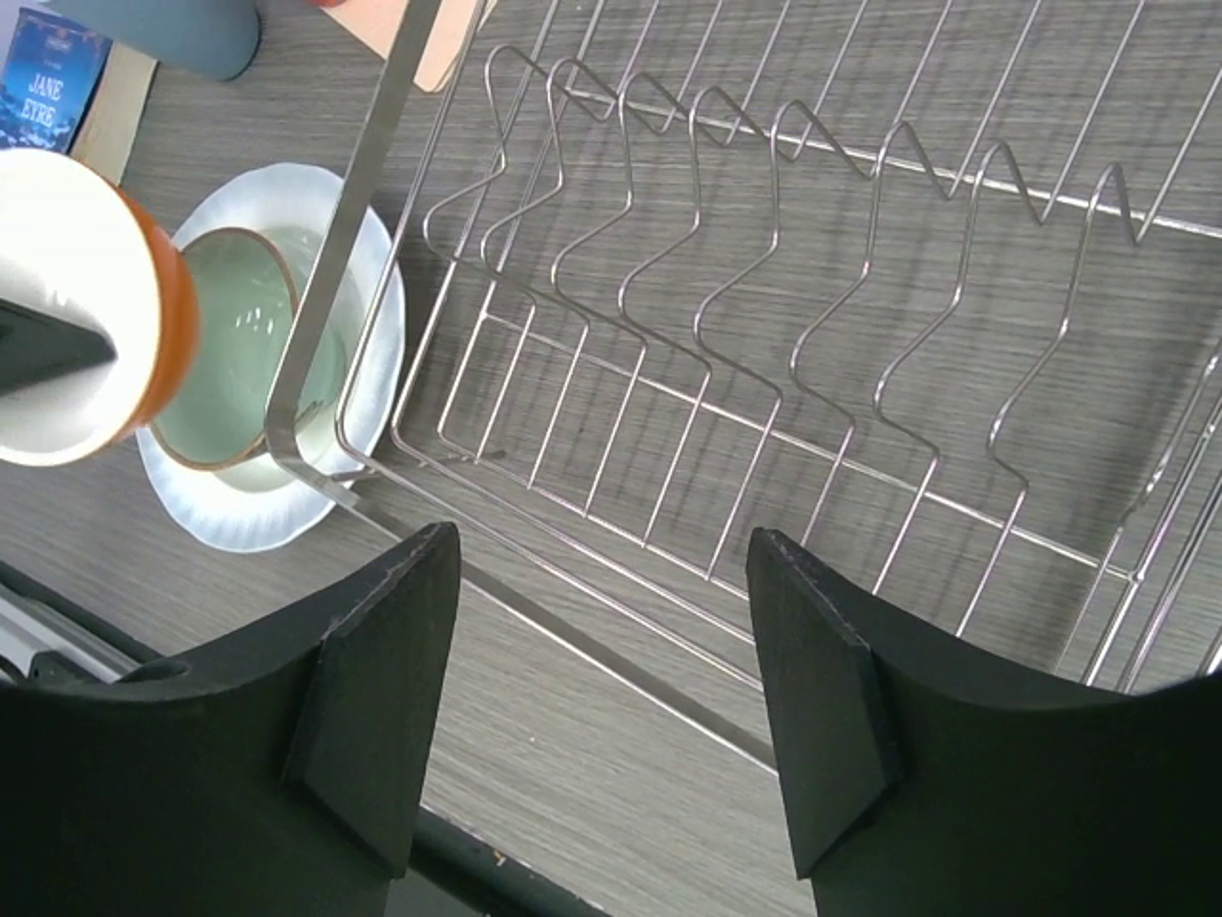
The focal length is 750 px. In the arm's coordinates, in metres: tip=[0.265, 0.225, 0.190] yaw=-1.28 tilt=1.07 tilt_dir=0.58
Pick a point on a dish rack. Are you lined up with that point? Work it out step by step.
Dish rack: pixel (846, 276)
Going straight down, the gripper lands at: (801, 552)
Error right in the picture ≈ 0.022 m
Error up in the picture ≈ 0.111 m
Picture right, in the arm's axes = (cos(yaw), sin(yaw)) = (cos(-1.28), sin(-1.28)) = (0.287, -0.958)
Picture up, in the arm's axes = (-sin(yaw), cos(yaw)) = (0.958, 0.287)
Move = error right × picture right + error up × picture up = 0.022 × (0.287, -0.958) + 0.111 × (0.958, 0.287) = (0.113, 0.011) m
Target = tip + move = (0.265, 0.225) + (0.113, 0.011) = (0.378, 0.236) m
Length of the move = √(0.113² + 0.011²) = 0.114 m
Lined up (within 0.02 m)? 0.114 ≥ 0.02, so no
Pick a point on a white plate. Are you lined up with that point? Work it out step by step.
White plate: pixel (252, 507)
Going straight down, the gripper lands at: (801, 552)
Error right in the picture ≈ -0.276 m
Error up in the picture ≈ 0.021 m
Picture right, in the arm's axes = (cos(yaw), sin(yaw)) = (cos(-1.28), sin(-1.28)) = (0.287, -0.958)
Picture up, in the arm's axes = (-sin(yaw), cos(yaw)) = (0.958, 0.287)
Move = error right × picture right + error up × picture up = -0.276 × (0.287, -0.958) + 0.021 × (0.958, 0.287) = (-0.059, 0.270) m
Target = tip + move = (0.265, 0.225) + (-0.059, 0.270) = (0.206, 0.495) m
Length of the move = √((-0.059)² + 0.270²) = 0.276 m
Lined up (within 0.02 m)? 0.276 ≥ 0.02, so no
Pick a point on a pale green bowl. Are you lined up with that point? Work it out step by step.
Pale green bowl: pixel (210, 428)
Going straight down, the gripper lands at: (801, 552)
Error right in the picture ≈ -0.293 m
Error up in the picture ≈ 0.061 m
Picture right, in the arm's axes = (cos(yaw), sin(yaw)) = (cos(-1.28), sin(-1.28)) = (0.287, -0.958)
Picture up, in the arm's axes = (-sin(yaw), cos(yaw)) = (0.958, 0.287)
Move = error right × picture right + error up × picture up = -0.293 × (0.287, -0.958) + 0.061 × (0.958, 0.287) = (-0.026, 0.298) m
Target = tip + move = (0.265, 0.225) + (-0.026, 0.298) = (0.239, 0.523) m
Length of the move = √((-0.026)² + 0.298²) = 0.299 m
Lined up (within 0.02 m)? 0.299 ≥ 0.02, so no
